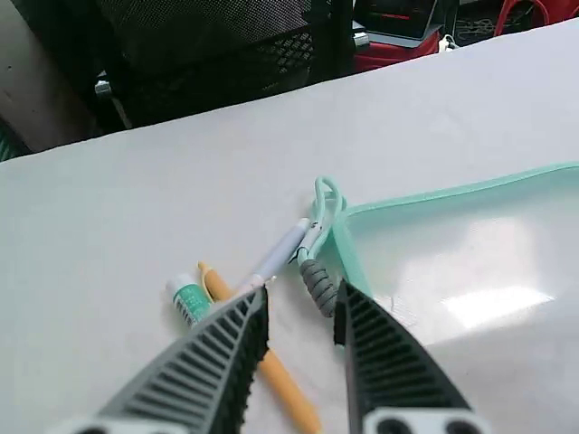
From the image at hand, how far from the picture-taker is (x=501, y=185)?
1.017ft

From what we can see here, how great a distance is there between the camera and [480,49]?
49.6cm

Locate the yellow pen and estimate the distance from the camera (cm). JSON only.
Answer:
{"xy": [291, 398], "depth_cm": 21.8}

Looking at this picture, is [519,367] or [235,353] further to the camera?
[519,367]

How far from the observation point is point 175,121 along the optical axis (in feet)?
1.53

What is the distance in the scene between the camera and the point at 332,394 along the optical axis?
22.5 centimetres

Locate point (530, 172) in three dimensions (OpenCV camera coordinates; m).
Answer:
(0.188, -0.036, 0.322)

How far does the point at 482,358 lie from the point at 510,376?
0.051ft

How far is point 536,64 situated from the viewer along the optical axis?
456mm

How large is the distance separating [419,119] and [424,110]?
1.8cm

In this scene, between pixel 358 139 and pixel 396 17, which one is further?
pixel 396 17

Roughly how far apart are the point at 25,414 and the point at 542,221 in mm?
358

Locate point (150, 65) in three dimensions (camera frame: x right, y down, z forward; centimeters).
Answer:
(-25.1, -27.3, 73.5)

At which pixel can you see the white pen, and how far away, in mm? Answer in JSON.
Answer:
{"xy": [276, 258], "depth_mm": 273}

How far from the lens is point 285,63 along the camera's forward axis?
79.9 cm

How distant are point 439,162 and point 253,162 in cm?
16.8

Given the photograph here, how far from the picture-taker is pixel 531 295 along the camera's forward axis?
9.92 inches

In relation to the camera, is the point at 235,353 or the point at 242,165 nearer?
the point at 235,353

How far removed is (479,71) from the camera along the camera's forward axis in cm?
45.8
